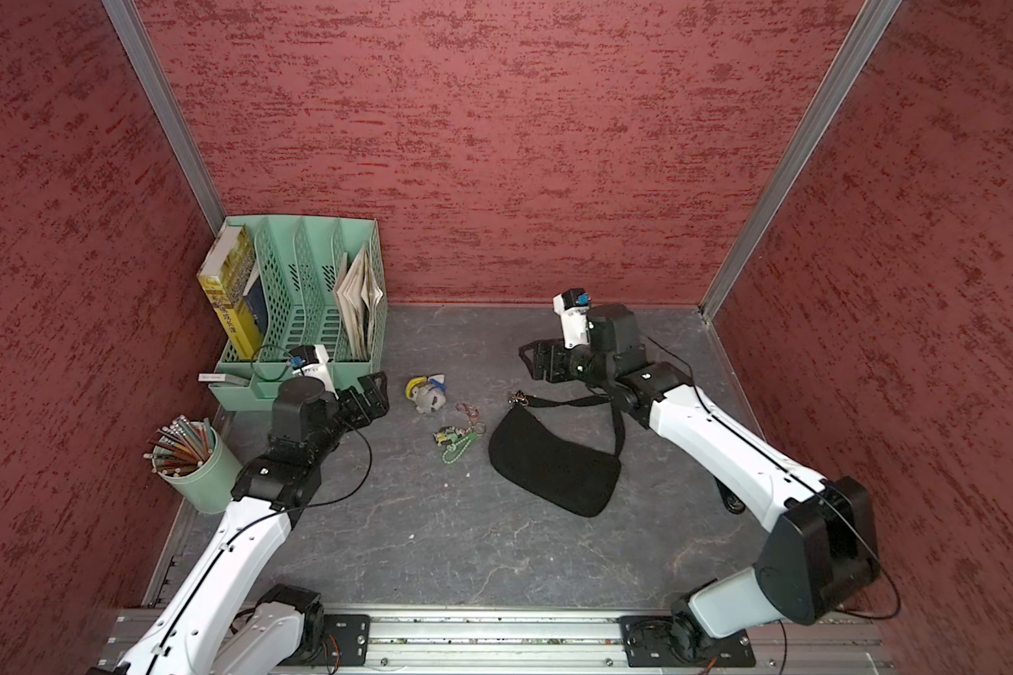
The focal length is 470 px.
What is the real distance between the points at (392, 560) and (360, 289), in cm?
51.2
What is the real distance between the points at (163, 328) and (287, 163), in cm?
40.4
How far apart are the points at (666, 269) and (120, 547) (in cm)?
126.1
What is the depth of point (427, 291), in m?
1.241
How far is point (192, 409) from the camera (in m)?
0.983
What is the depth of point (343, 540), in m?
0.860
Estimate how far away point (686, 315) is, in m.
1.222
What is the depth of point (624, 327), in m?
0.624
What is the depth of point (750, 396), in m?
1.104
